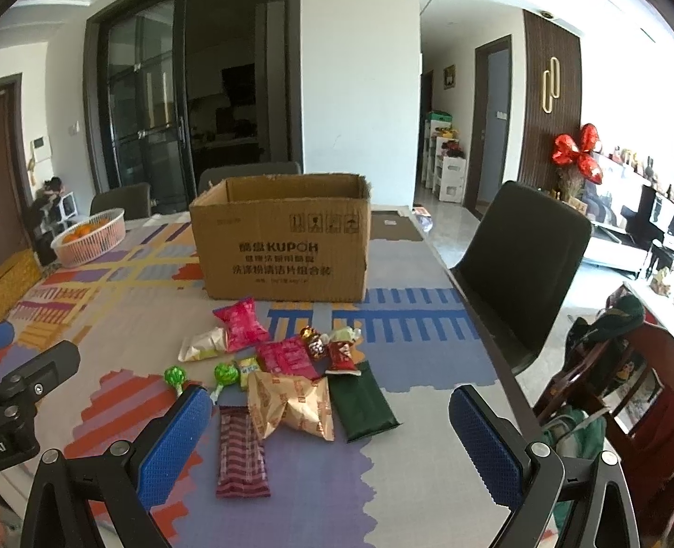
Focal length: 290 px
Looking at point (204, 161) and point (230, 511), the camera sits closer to point (230, 511).
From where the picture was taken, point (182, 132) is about 56.5 inches away.
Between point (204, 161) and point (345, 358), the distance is 145.6 inches.
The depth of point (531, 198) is 25.8 inches.
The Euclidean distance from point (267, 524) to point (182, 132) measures 74.0 inches.
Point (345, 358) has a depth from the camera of 11.2 inches.
